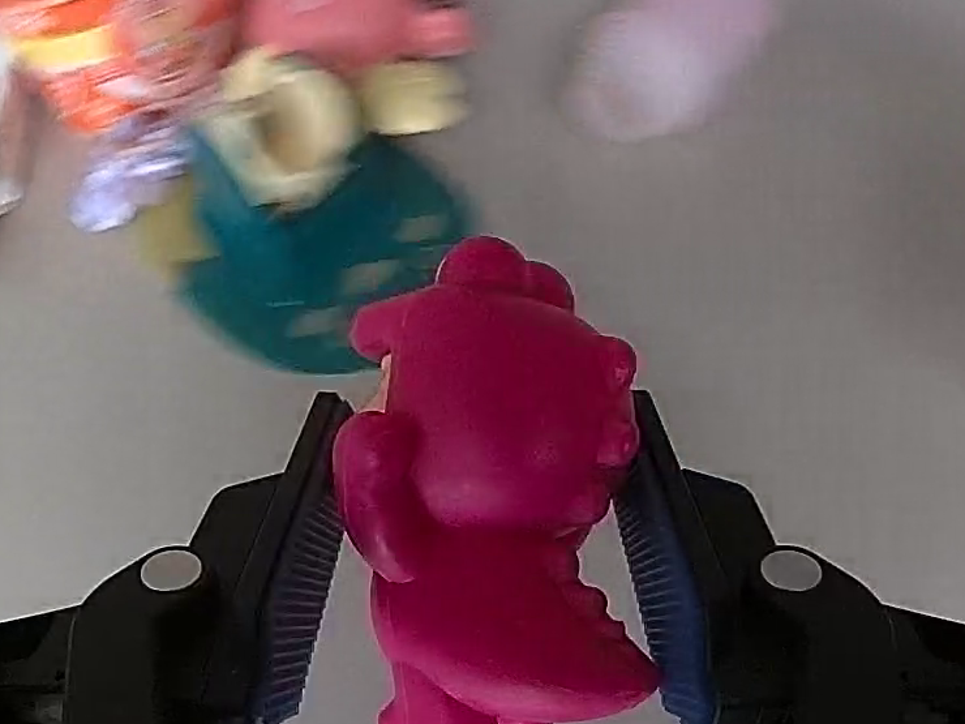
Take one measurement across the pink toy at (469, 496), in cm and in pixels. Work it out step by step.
True size: about 3.2 cm
Opposite edges: (339, 505), (614, 487)
Apparent size = sqrt((614 - 339)^2 + (505 - 487)^2) = 276 px
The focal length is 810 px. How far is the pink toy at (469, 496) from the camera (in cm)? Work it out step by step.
Distance from the camera = focal length * true size / apparent size = 810 * 3.2 / 276 = 9.4 cm
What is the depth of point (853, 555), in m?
0.159
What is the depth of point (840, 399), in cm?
18.2
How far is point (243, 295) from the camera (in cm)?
20.3
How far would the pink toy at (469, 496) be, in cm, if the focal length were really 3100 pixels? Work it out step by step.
Distance from the camera = focal length * true size / apparent size = 3100 * 3.2 / 276 = 35.9 cm
